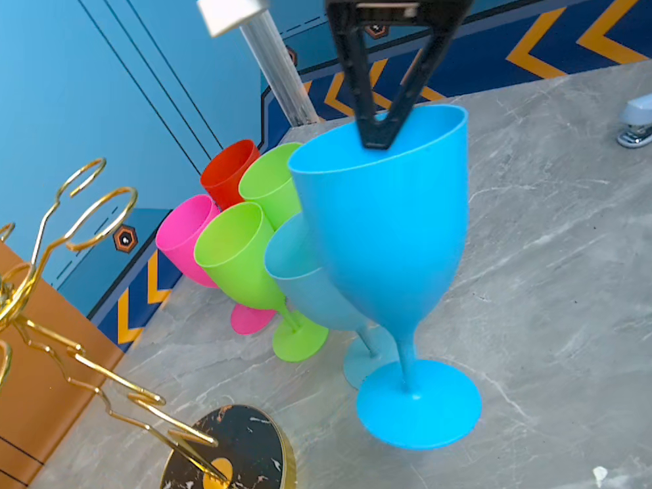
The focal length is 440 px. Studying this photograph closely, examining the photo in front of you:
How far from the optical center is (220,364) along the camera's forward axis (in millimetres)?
556

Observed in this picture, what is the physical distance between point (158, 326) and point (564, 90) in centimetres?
62.5

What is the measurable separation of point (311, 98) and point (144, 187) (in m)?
0.413

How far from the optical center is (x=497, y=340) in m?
0.441

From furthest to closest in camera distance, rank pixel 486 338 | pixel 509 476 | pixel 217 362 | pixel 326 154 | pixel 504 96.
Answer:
pixel 504 96, pixel 217 362, pixel 486 338, pixel 509 476, pixel 326 154

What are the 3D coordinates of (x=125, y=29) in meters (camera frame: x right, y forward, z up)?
(-0.321, 0.676, 0.323)

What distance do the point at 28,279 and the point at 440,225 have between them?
24.9 cm

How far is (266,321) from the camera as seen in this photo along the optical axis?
578 millimetres

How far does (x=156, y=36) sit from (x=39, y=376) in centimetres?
55.4

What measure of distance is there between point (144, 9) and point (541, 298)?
0.680m

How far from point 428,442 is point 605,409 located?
174 millimetres

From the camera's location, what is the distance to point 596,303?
1.421ft

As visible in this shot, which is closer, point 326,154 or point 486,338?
point 326,154

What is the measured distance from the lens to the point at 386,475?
15.34 inches

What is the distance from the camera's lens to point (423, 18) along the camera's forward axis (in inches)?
8.91

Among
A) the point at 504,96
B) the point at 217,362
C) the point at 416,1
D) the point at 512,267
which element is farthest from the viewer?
the point at 504,96

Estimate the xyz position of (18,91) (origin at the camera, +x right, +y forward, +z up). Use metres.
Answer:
(-0.427, 0.552, 0.204)

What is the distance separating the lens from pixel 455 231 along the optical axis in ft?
0.759

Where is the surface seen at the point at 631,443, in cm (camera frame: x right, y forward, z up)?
(20.1, 35.3, -12.9)

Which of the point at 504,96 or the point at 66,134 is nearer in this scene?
the point at 66,134

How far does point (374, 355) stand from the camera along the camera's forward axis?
1.548ft

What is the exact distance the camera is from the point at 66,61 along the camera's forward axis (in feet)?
1.980

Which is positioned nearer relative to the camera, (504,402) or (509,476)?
(509,476)
